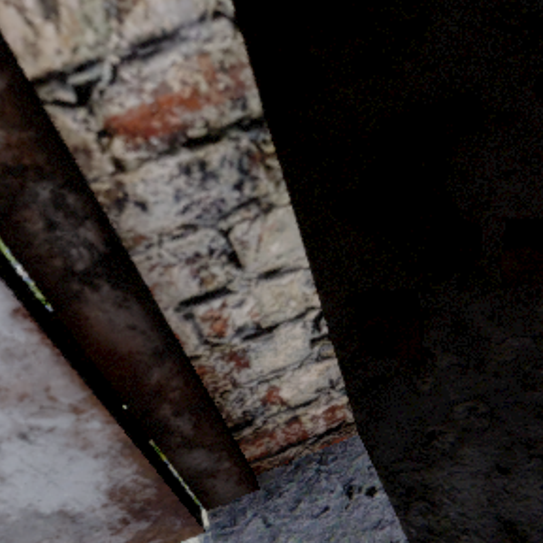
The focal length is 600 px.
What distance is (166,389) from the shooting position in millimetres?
850

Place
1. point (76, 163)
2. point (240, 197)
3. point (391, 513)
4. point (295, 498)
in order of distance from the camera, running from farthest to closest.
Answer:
point (295, 498) → point (391, 513) → point (240, 197) → point (76, 163)

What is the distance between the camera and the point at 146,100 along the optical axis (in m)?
0.67

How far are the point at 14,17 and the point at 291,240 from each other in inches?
13.9

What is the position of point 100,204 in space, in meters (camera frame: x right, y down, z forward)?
(-0.18, -0.06, 0.72)

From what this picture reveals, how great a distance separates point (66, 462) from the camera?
83cm

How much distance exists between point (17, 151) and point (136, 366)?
0.30 metres

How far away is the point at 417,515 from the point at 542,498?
203mm

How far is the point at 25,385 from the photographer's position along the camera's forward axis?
0.74 metres

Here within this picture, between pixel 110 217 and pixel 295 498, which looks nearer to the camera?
pixel 110 217

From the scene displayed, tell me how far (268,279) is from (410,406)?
0.43 metres

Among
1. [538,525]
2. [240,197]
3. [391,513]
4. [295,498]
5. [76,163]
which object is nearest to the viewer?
[76,163]

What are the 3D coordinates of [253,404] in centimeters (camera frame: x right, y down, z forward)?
(-3, 22, 95)

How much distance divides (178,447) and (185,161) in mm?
443

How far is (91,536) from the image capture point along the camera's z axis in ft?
3.05

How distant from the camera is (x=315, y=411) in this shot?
1.00 m

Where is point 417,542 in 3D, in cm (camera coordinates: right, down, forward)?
(23, 43, 87)

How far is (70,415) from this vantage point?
2.57 feet

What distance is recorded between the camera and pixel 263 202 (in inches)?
29.9

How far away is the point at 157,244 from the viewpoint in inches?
29.9

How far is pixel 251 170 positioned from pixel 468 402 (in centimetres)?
61

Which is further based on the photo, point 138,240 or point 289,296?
point 289,296

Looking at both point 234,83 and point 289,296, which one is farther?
point 289,296
